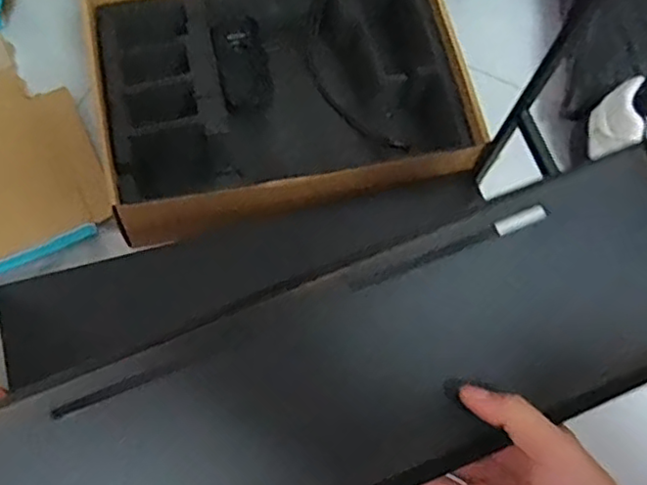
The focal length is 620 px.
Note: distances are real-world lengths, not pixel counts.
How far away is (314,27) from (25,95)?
32.9 centimetres

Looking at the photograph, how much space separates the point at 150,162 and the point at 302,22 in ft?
0.73

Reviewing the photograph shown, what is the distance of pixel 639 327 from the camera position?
0.40m

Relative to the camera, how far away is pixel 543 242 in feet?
1.33

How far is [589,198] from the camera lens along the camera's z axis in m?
0.42

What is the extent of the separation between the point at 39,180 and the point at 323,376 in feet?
1.48

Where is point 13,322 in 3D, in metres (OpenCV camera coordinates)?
(-0.292, 0.075, 0.542)

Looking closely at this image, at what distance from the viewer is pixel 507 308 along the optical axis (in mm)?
390

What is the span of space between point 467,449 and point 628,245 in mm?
172

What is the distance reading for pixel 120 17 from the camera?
683mm

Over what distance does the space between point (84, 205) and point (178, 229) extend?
0.14 m

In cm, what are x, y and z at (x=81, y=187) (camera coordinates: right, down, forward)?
(-26.7, -5.7, 66.8)

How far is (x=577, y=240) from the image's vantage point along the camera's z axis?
0.41m

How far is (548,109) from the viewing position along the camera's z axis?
730 mm

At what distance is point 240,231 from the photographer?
2.006ft

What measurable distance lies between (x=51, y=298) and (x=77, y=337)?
0.04m

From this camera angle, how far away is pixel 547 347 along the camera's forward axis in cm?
38.5

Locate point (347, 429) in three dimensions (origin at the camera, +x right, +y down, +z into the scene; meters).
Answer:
(0.014, 0.113, 0.359)
